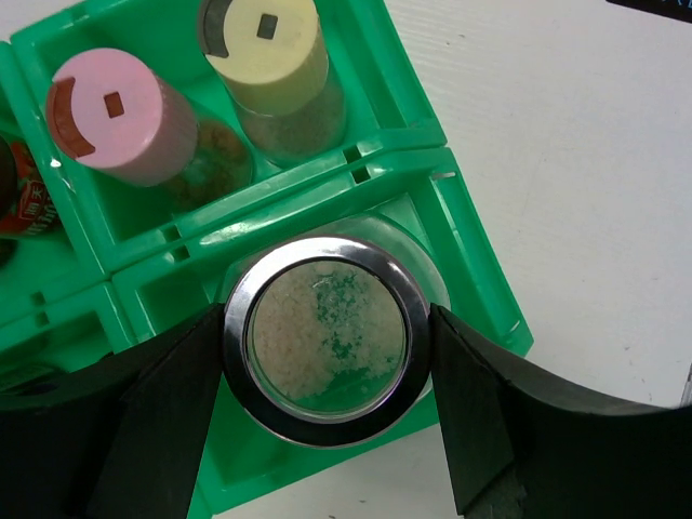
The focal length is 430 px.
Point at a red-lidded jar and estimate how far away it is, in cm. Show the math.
Position in the image: (27, 210)
Opposite edges: (29, 151), (29, 235)
Span in the image = 235 − 151 = 84 px
Physical span ≈ 4.1 cm
Distance from the camera = focal length × physical span ÷ span in the image = 430 × 4.1 ÷ 84 = 21.0 cm
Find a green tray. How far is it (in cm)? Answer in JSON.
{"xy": [414, 189], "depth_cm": 25.3}
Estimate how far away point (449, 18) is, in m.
0.267
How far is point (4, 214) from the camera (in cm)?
18.9
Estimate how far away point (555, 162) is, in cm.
26.7
